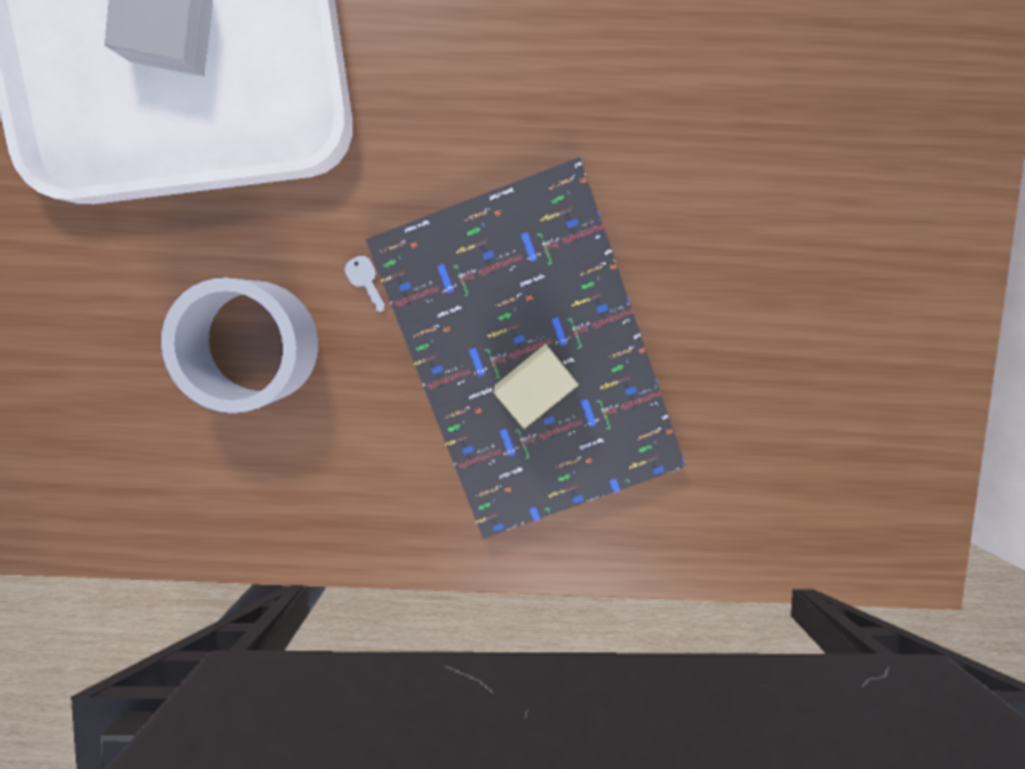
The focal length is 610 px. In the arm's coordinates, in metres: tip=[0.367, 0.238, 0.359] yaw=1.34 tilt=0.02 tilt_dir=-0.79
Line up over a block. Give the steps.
Block: at (534, 386)
Where the gripper would land: (525, 399)
Gap right in the image: about 0.006 m
Gap up in the image: about 0.010 m
Image right, in the arm's axes = (cos(yaw), sin(yaw)) = (cos(1.34), sin(1.34)) = (0.229, 0.973)
Image up, in the arm's axes = (-sin(yaw), cos(yaw)) = (-0.973, 0.229)
Move = gap right * image right + gap up * image up = 0.006 * (0.229, 0.973) + 0.010 * (-0.973, 0.229) = (-0.008, 0.008) m
New position = tip + move = (0.367, 0.238) + (-0.008, 0.008) = (0.359, 0.246) m
Distance to move = sqrt((-0.008)^2 + 0.008^2) = 0.011 m
Lined up before moving (within 0.02 m)? 0.011 < 0.02, so yes
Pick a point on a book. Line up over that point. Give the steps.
Book: at (497, 314)
Where the gripper would land: (525, 399)
Gap right in the image: about -0.021 m
Gap up in the image: about 0.058 m
Image right, in the arm's axes = (cos(yaw), sin(yaw)) = (cos(1.34), sin(1.34)) = (0.229, 0.973)
Image up, in the arm's axes = (-sin(yaw), cos(yaw)) = (-0.973, 0.229)
Move = gap right * image right + gap up * image up = -0.021 * (0.229, 0.973) + 0.058 * (-0.973, 0.229) = (-0.061, -0.007) m
New position = tip + move = (0.367, 0.238) + (-0.061, -0.007) = (0.306, 0.231) m
Distance to move = sqrt((-0.061)^2 + (-0.007)^2) = 0.061 m
Lined up before moving (within 0.02 m)? 0.061 >= 0.02, so no
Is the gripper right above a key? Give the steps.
Key: at (364, 277)
Where the gripper would land: (525, 399)
Gap right in the image: about -0.122 m
Gap up in the image: about 0.084 m
Image right, in the arm's axes = (cos(yaw), sin(yaw)) = (cos(1.34), sin(1.34)) = (0.229, 0.973)
Image up, in the arm's axes = (-sin(yaw), cos(yaw)) = (-0.973, 0.229)
Move = gap right * image right + gap up * image up = -0.122 * (0.229, 0.973) + 0.084 * (-0.973, 0.229) = (-0.110, -0.099) m
New position = tip + move = (0.367, 0.238) + (-0.110, -0.099) = (0.257, 0.139) m
Distance to move = sqrt((-0.110)^2 + (-0.099)^2) = 0.148 m
Lined up (within 0.02 m)? 0.148 >= 0.02, so no
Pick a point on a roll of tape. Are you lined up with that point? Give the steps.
Roll of tape: at (196, 348)
Where the gripper would land: (525, 399)
Gap right in the image: about -0.244 m
Gap up in the image: about 0.031 m
Image right, in the arm's axes = (cos(yaw), sin(yaw)) = (cos(1.34), sin(1.34)) = (0.229, 0.973)
Image up, in the arm's axes = (-sin(yaw), cos(yaw)) = (-0.973, 0.229)
Move = gap right * image right + gap up * image up = -0.244 * (0.229, 0.973) + 0.031 * (-0.973, 0.229) = (-0.086, -0.230) m
New position = tip + move = (0.367, 0.238) + (-0.086, -0.230) = (0.281, 0.008) m
Distance to move = sqrt((-0.086)^2 + (-0.230)^2) = 0.246 m
Lined up (within 0.02 m)? 0.246 >= 0.02, so no
